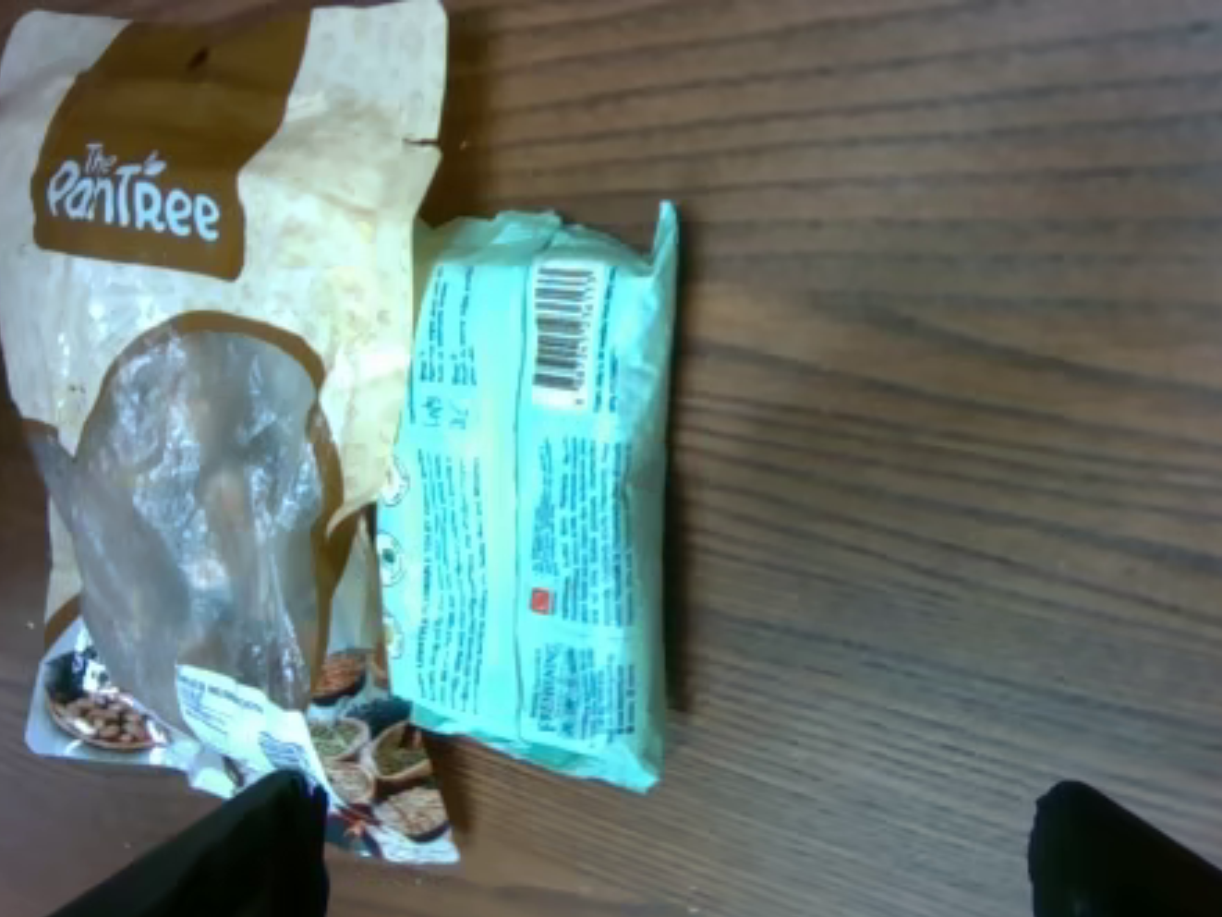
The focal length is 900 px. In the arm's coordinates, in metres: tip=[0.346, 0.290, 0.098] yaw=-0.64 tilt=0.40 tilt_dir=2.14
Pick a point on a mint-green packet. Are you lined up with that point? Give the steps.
Mint-green packet: pixel (527, 500)
Spot straight below the gripper: (887, 531)
Gap right in the image ≈ -0.072 m
Gap up in the image ≈ 0.003 m
Image right, in the arm's axes = (cos(yaw), sin(yaw)) = (cos(-0.64), sin(-0.64)) = (0.802, -0.597)
Image up, in the arm's axes = (-sin(yaw), cos(yaw)) = (0.597, 0.802)
Move = gap right × image right + gap up × image up = -0.072 × (0.802, -0.597) + 0.003 × (0.597, 0.802) = (-0.056, 0.045) m
Target = tip + move = (0.346, 0.290) + (-0.056, 0.045) = (0.290, 0.335) m
Distance to move = √((-0.056)² + 0.045²) = 0.072 m
Lined up (within 0.02 m)? 0.072 ≥ 0.02, so no
